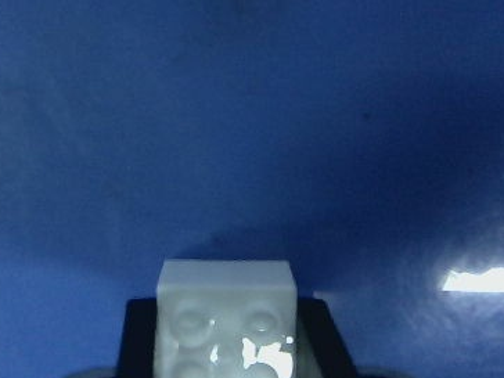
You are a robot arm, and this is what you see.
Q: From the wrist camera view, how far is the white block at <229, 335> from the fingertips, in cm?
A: ~1.7 centimetres
